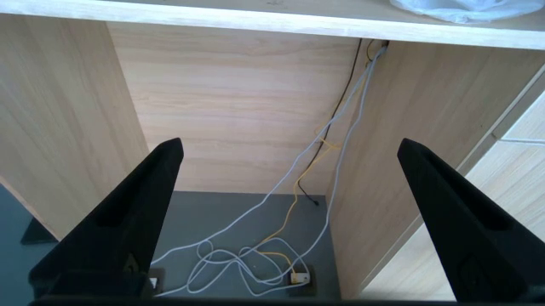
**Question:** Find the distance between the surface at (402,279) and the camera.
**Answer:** 79.3cm

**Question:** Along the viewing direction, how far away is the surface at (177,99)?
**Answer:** 91.1cm

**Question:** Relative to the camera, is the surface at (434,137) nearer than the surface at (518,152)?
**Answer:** no

